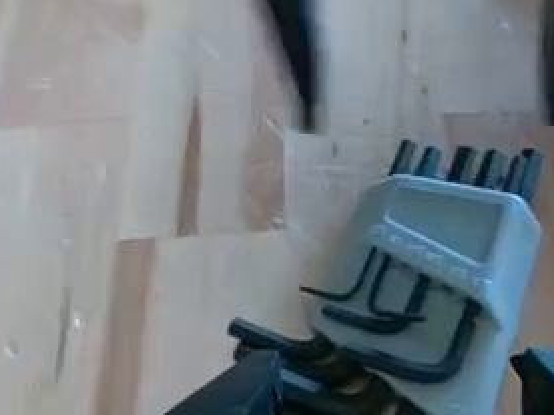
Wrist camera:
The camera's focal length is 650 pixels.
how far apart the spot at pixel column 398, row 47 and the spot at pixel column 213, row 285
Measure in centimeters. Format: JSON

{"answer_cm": 9.3}

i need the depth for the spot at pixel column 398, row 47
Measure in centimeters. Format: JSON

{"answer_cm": 19.7}

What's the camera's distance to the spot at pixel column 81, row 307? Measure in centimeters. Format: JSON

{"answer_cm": 16.0}

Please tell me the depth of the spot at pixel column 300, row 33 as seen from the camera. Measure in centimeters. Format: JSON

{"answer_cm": 12.0}

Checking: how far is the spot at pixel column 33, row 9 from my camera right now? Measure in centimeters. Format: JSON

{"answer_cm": 22.7}

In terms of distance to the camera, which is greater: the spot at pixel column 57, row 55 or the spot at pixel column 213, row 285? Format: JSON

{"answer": "spot at pixel column 57, row 55"}

